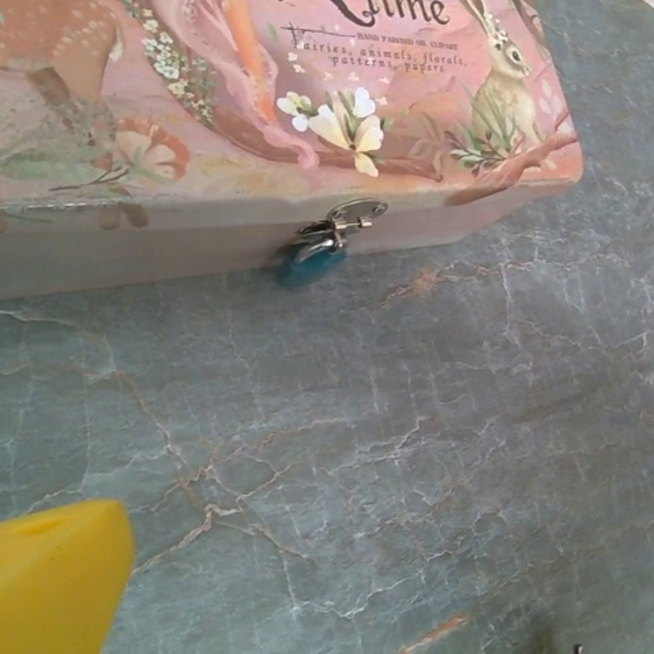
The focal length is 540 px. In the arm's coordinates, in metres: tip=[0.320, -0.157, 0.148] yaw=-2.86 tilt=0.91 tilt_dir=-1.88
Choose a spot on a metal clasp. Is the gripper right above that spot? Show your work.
Metal clasp: at (324, 235)
Going straight down, the gripper lands at: (194, 499)
Gap right in the image ≈ 0.024 m
Gap up in the image ≈ 0.092 m
Image right, in the arm's axes = (cos(yaw), sin(yaw)) = (cos(-2.86), sin(-2.86)) = (-0.961, -0.278)
Image up, in the arm's axes = (-sin(yaw), cos(yaw)) = (0.278, -0.961)
Move = gap right · image right + gap up · image up = 0.024 · (-0.961, -0.278) + 0.092 · (0.278, -0.961) = (0.003, -0.095) m
Goal = tip + move = (0.320, -0.157) + (0.003, -0.095) = (0.323, -0.252) m
Distance to move = √(0.003² + (-0.095)²) = 0.095 m
Lined up (within 0.02 m)? 0.095 ≥ 0.02, so no
